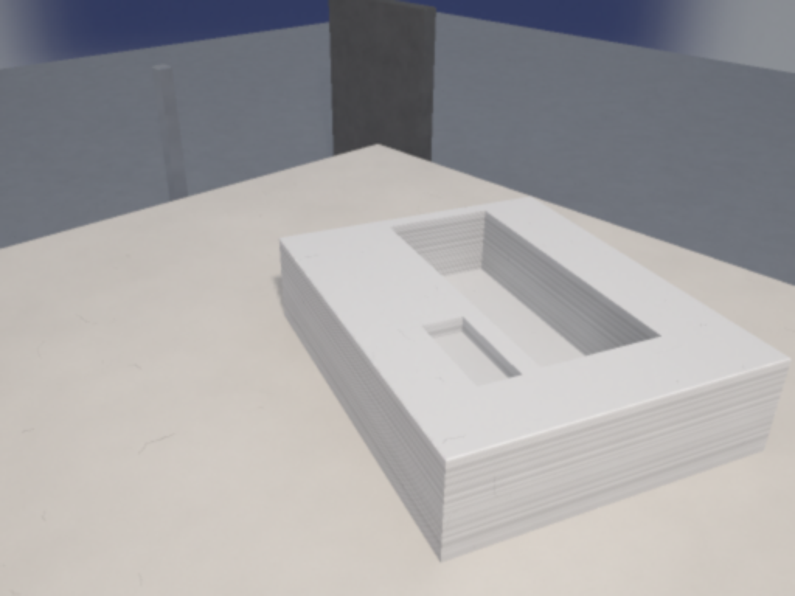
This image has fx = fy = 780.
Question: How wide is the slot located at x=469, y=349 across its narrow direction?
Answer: 1.8 cm.

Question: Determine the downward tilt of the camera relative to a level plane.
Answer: 29 degrees.

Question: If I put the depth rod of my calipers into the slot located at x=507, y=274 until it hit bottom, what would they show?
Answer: 3.3 cm.

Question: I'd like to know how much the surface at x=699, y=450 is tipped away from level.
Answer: 90 degrees.

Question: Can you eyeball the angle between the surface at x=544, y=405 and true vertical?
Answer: 90 degrees.

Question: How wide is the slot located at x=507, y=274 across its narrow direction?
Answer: 5.3 cm.

